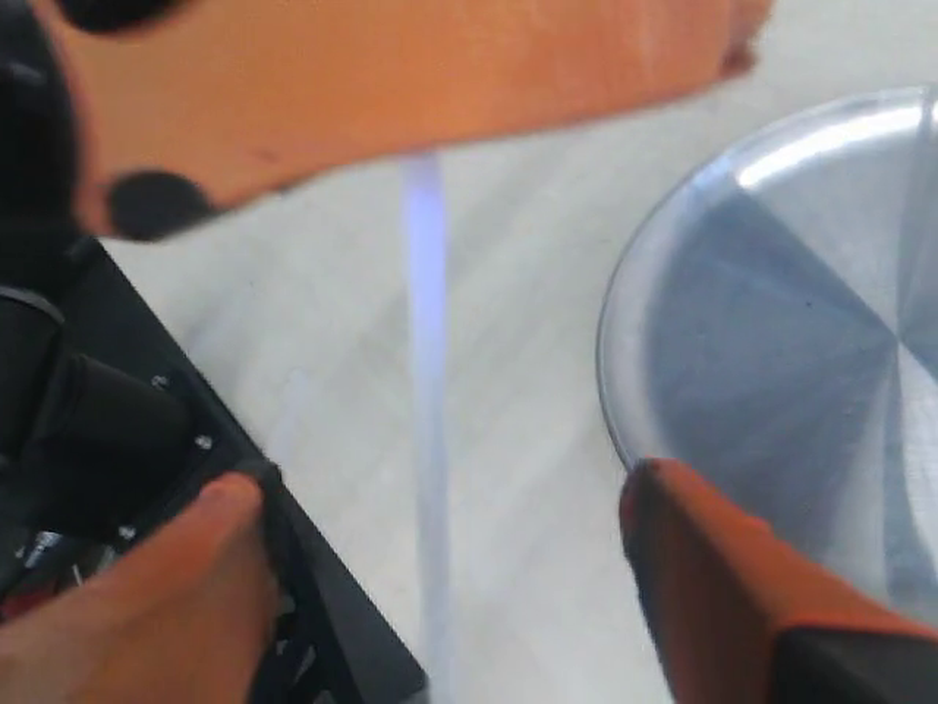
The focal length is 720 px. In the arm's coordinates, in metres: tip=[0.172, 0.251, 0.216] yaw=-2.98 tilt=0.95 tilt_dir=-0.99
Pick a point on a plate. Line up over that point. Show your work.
Plate: pixel (792, 294)
Spot straight below the gripper: (726, 630)
Offset right in the image ~ 0.052 m
Offset up in the image ~ 0.147 m
Image right, in the arm's axes = (cos(yaw), sin(yaw)) = (cos(-2.98), sin(-2.98)) = (-0.987, -0.161)
Image up, in the arm's axes = (-sin(yaw), cos(yaw)) = (0.161, -0.987)
Move = offset right * image right + offset up * image up = 0.052 * (-0.987, -0.161) + 0.147 * (0.161, -0.987) = (-0.028, -0.153) m
Goal = tip + move = (0.172, 0.251) + (-0.028, -0.153) = (0.144, 0.098) m
Length of the move = sqrt((-0.028)**2 + (-0.153)**2) = 0.156 m
Lined up before the move (within 0.02 m)? 0.156 >= 0.02, so no
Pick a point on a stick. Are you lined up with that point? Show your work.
Stick: pixel (427, 367)
Spot straight below the gripper: (726, 630)
Offset right in the image ~ -0.149 m
Offset up in the image ~ 0.148 m
Image right, in the arm's axes = (cos(yaw), sin(yaw)) = (cos(-2.98), sin(-2.98)) = (-0.987, -0.161)
Image up, in the arm's axes = (-sin(yaw), cos(yaw)) = (0.161, -0.987)
Move = offset right * image right + offset up * image up = -0.149 * (-0.987, -0.161) + 0.148 * (0.161, -0.987) = (0.171, -0.122) m
Goal = tip + move = (0.172, 0.251) + (0.171, -0.122) = (0.343, 0.129) m
Length of the move = sqrt(0.171**2 + (-0.122)**2) = 0.210 m
Lined up (within 0.02 m)? 0.210 >= 0.02, so no
